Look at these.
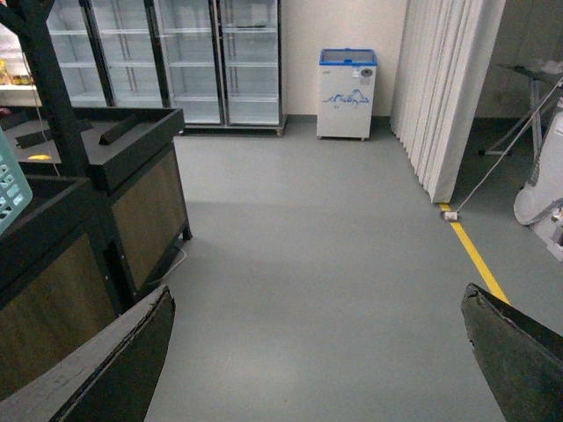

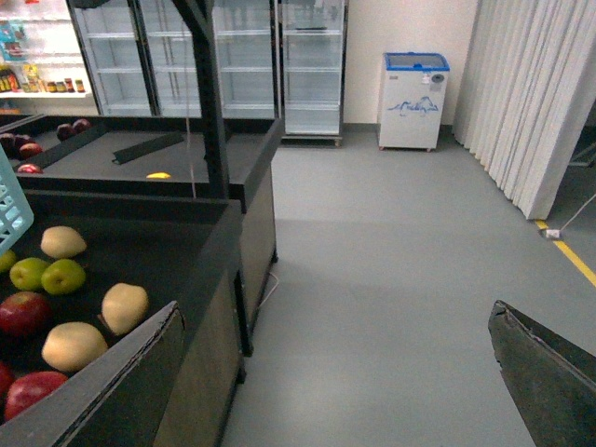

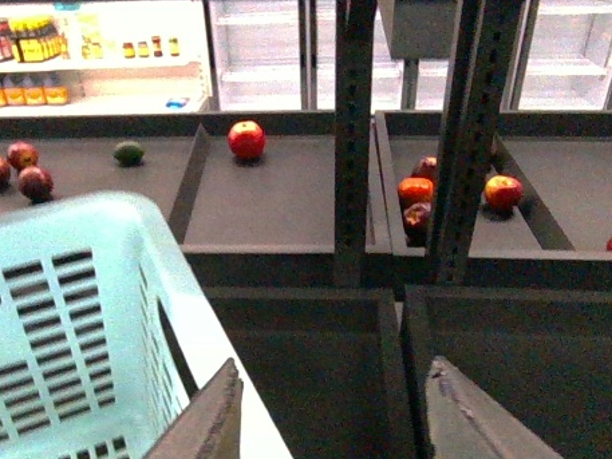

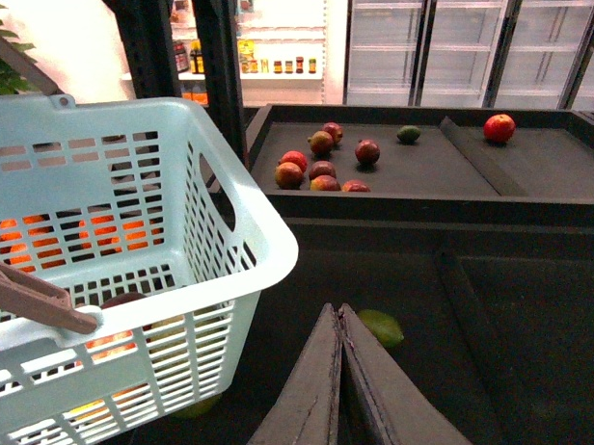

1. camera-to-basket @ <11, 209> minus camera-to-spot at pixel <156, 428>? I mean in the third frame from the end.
About 512 mm further away.
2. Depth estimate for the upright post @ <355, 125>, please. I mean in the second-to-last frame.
707 mm from the camera.
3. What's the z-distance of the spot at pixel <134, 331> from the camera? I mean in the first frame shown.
79 mm or so.
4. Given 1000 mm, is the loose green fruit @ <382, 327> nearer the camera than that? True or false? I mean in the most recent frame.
true
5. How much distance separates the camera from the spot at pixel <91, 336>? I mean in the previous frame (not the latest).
The spot at pixel <91, 336> sits about 376 mm away.
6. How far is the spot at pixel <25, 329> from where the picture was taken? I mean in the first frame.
Maybe 782 mm.
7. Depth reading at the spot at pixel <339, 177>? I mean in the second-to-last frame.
About 746 mm from the camera.
